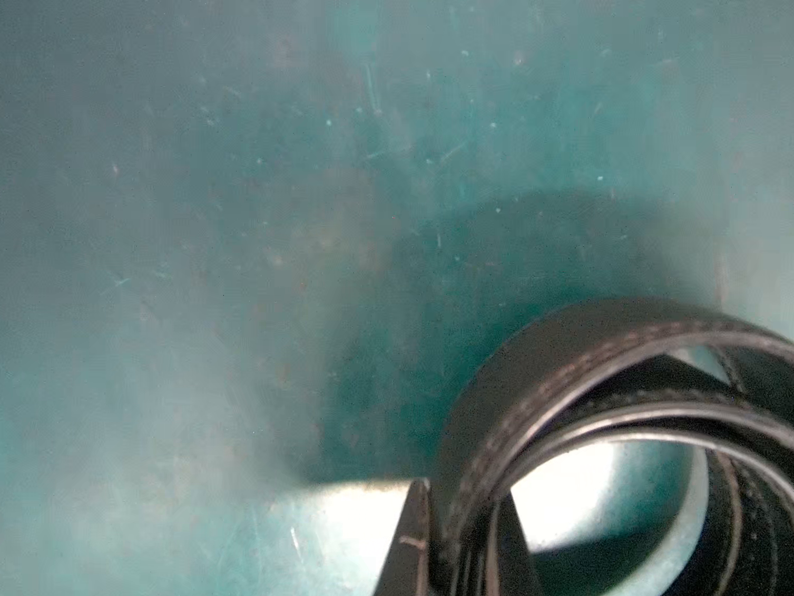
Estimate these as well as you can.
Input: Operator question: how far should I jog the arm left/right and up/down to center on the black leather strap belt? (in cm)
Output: 9.7 right, then 1.4 down
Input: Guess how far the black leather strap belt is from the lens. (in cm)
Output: 9.7
